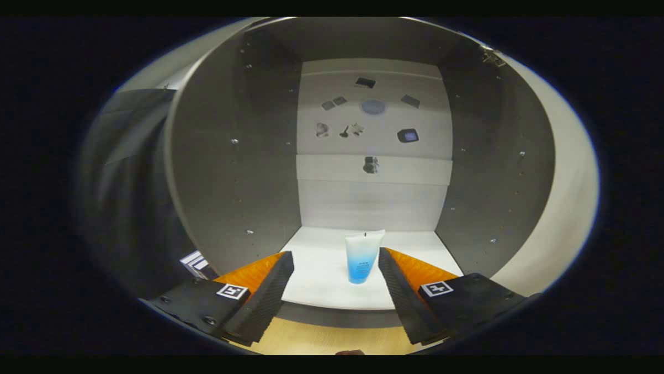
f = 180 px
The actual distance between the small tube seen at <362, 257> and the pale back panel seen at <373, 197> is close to 25 cm.
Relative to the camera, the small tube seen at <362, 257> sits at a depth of 22 cm.
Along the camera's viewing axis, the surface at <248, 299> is 7 cm out.
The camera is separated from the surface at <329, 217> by 49 cm.
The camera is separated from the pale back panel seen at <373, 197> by 45 cm.
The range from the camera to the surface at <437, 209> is 42 cm.
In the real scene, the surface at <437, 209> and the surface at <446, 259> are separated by 16 cm, point to point.
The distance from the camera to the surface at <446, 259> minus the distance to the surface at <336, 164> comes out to -14 cm.
